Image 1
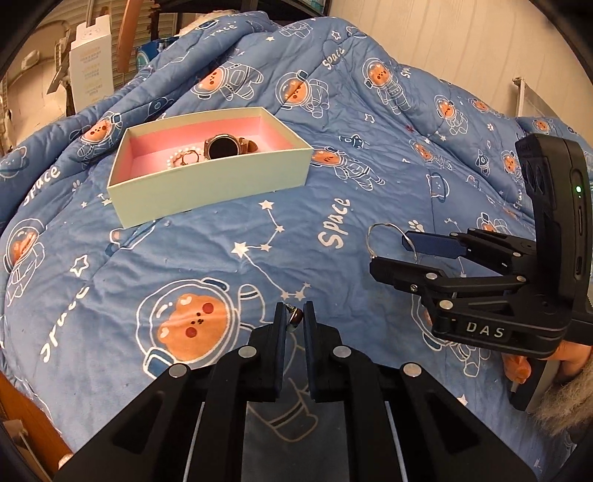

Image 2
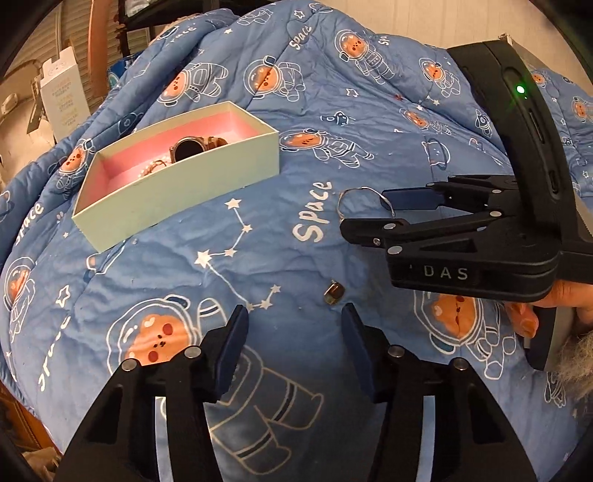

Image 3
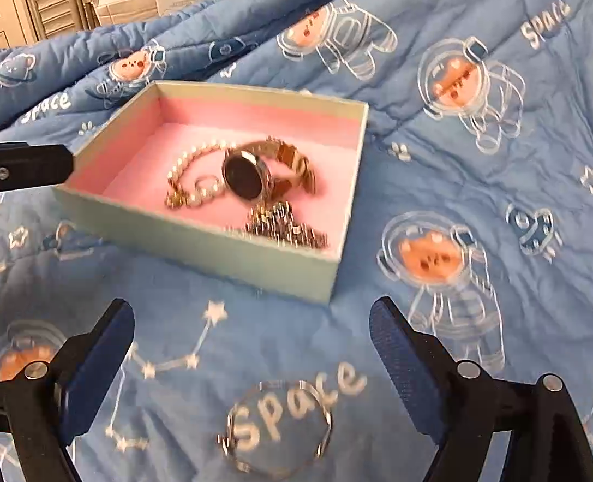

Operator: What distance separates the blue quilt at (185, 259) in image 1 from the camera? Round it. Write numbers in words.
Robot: sixteen centimetres
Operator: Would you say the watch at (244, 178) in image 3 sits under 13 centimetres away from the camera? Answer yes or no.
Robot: no
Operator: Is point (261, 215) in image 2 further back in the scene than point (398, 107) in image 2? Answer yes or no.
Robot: no
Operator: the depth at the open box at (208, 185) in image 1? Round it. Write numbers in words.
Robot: nineteen centimetres
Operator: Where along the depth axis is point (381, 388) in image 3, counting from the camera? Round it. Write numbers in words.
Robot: sixteen centimetres
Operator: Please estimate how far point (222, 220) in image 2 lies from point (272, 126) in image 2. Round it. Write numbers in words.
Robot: twenty centimetres
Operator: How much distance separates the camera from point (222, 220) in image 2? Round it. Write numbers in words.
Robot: seventeen centimetres
